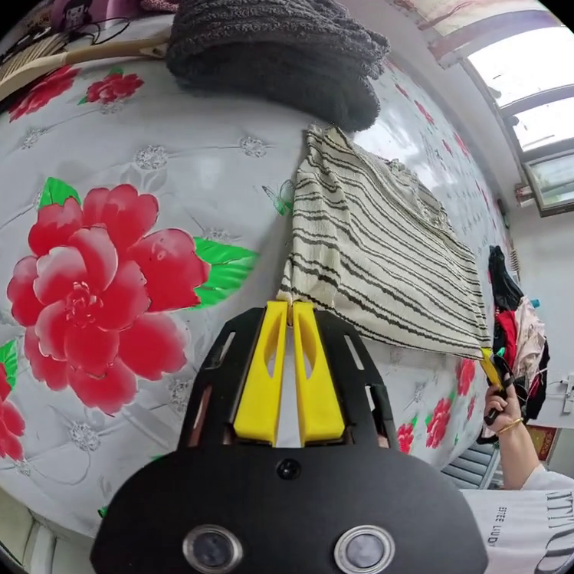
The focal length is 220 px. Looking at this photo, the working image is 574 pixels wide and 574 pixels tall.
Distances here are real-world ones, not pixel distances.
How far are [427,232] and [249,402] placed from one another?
403 millimetres

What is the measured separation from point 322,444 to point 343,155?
31.7 cm

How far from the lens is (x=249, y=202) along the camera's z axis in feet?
0.634

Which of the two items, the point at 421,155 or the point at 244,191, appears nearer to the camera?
the point at 244,191

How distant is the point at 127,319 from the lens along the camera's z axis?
0.133 m

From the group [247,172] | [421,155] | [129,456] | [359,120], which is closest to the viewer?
[129,456]

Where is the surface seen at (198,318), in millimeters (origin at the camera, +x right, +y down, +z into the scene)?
(-69, 23, 159)

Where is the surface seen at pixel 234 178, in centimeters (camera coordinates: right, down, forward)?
(-4.9, -10.3, 18.9)

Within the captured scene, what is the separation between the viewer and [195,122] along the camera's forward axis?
0.583 ft

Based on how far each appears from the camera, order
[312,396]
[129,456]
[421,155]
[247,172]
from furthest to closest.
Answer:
1. [421,155]
2. [247,172]
3. [129,456]
4. [312,396]

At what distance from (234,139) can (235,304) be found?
0.560 ft

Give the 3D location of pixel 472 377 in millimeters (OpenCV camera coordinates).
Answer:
(503, 235, 418)

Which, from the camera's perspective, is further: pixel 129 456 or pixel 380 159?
pixel 380 159

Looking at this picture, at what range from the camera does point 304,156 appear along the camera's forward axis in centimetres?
23.6

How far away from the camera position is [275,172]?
21.3 cm

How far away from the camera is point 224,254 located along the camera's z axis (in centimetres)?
17.6

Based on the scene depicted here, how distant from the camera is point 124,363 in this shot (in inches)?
5.01

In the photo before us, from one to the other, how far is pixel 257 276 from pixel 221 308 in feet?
0.139

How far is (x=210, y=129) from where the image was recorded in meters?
0.184

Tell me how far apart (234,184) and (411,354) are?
0.312 meters

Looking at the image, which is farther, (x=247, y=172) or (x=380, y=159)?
(x=380, y=159)

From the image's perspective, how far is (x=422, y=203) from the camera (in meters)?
0.363

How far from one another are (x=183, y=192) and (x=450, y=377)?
1.715 ft
